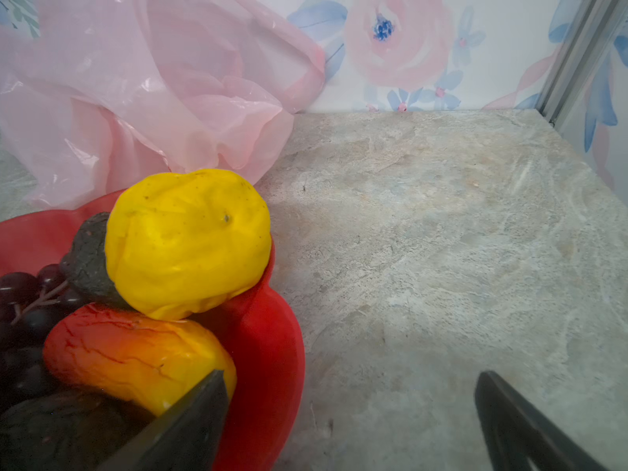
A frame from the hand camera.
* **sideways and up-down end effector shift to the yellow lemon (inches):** left by 2.6, up by 1.4
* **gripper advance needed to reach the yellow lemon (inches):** 1.5
